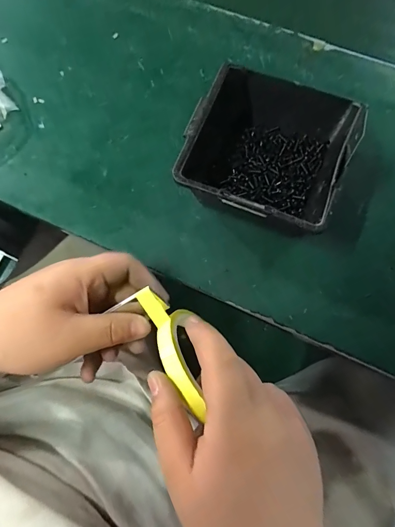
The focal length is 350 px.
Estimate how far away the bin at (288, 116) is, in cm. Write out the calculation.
Opposite edges: (187, 125), (342, 177)
True span: about 13.6 cm
Span in the image = sqrt((342 - 187)^2 + (177 - 125)^2) = 163 px
Depth = focal length * true span / span in the image = 350 * 13.6 / 163 = 29.2 cm
